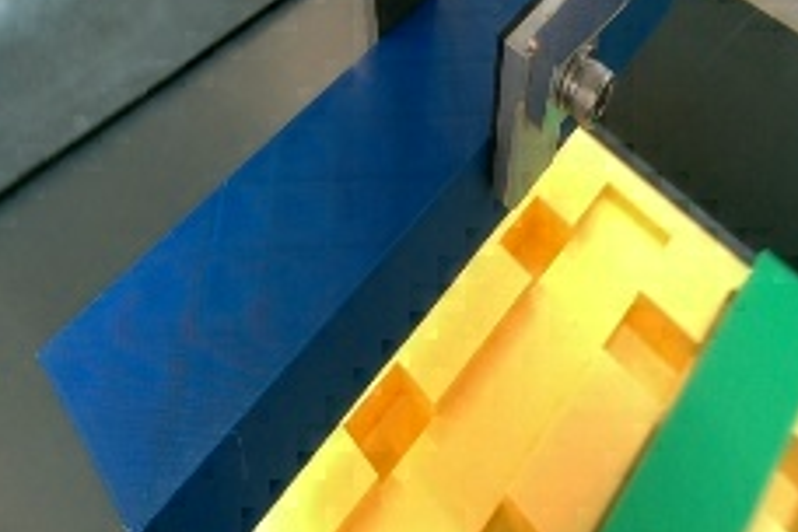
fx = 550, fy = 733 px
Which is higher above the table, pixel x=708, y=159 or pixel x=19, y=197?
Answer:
pixel x=708, y=159
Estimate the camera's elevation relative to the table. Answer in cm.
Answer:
27.9
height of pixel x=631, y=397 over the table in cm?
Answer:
5.2
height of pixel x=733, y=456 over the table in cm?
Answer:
7.9
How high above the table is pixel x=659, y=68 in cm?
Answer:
4.5
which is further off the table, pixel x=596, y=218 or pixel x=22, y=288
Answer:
pixel x=596, y=218
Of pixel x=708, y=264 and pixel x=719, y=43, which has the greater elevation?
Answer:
pixel x=719, y=43
